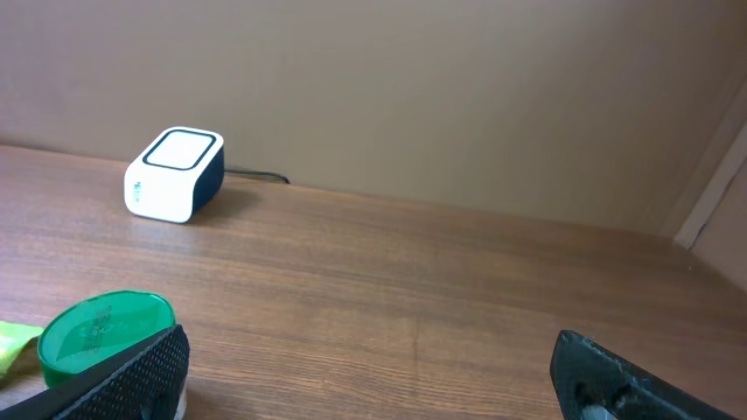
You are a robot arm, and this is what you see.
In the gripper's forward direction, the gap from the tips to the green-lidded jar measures 0.102 m.
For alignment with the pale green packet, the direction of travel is left.
